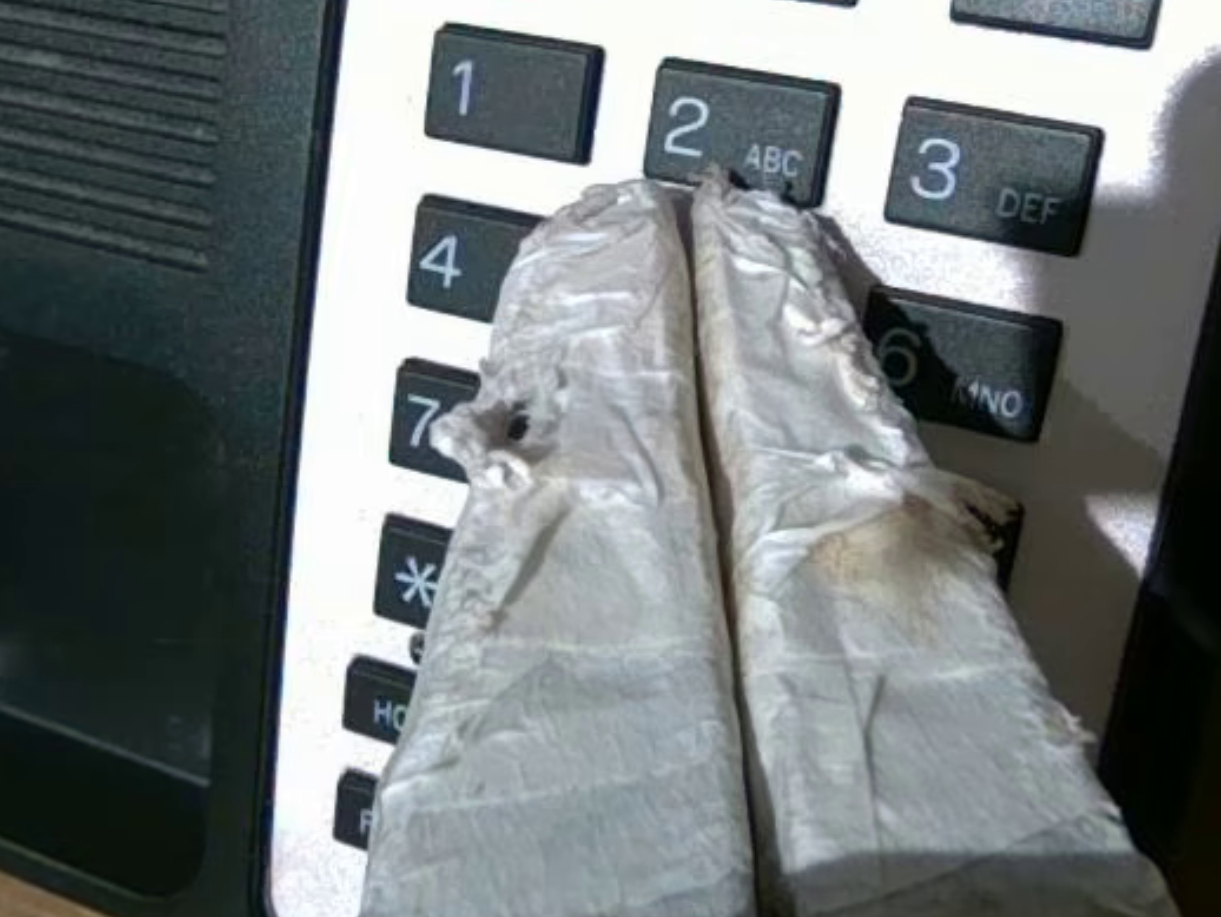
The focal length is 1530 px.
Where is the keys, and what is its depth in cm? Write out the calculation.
Pixel: (755, 144)
Edge pixels: (651, 113), (829, 147)
Apparent size = sqrt((829 - 651)^2 + (147 - 113)^2) = 181 px
Physical size: about 1.5 cm
Distance = focal length * physical size / apparent size = 1530 * 1.5 / 181 = 12.7 cm
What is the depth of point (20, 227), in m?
0.152
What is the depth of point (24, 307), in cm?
15.3
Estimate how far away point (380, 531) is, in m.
0.141
